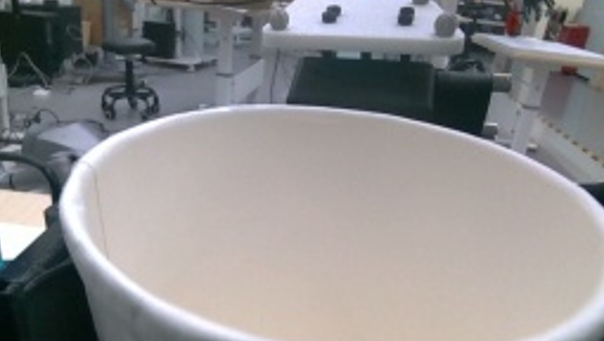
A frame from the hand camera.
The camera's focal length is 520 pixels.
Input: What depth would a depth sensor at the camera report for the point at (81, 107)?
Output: I'd estimate 3.17m.
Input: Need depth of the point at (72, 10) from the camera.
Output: About 3.80m from the camera.
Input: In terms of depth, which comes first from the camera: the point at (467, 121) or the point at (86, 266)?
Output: The point at (86, 266), it seems.
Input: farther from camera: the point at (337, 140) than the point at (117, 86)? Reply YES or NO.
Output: NO
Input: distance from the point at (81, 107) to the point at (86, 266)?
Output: roughly 3.42m
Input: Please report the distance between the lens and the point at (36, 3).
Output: The point at (36, 3) sits about 3.67m away.
